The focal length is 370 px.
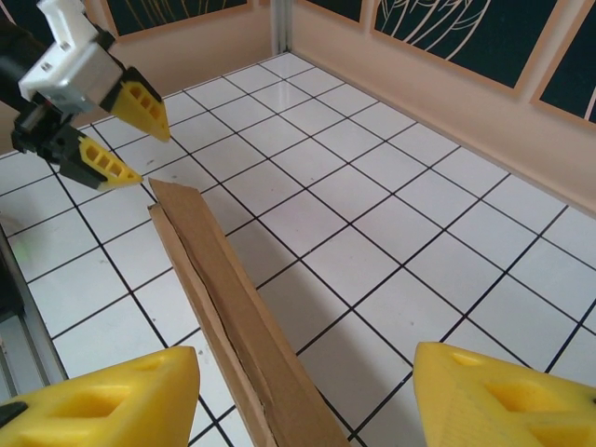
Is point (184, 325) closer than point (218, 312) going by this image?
No

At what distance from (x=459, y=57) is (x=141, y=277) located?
2.081 feet

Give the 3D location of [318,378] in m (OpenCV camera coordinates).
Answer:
(0.023, 0.166, 0.403)

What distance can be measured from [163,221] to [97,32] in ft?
0.486

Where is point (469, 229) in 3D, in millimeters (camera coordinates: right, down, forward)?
(258, 3, 548)

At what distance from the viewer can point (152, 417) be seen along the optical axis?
0.067 m

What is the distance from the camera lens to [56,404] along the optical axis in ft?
0.209

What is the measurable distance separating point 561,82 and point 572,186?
0.169 m

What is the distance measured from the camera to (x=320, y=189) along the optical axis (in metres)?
0.600

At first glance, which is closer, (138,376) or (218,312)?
(138,376)

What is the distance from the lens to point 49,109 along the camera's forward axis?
283 mm

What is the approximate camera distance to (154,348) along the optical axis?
422mm

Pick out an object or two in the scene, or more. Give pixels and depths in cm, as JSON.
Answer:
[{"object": "box", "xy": [233, 306], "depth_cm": 27.2}]

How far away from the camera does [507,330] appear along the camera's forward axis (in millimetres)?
443

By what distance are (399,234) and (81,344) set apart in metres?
0.436

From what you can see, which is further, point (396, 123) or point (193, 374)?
point (396, 123)

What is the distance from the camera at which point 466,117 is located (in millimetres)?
687

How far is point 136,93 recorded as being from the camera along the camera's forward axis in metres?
0.330
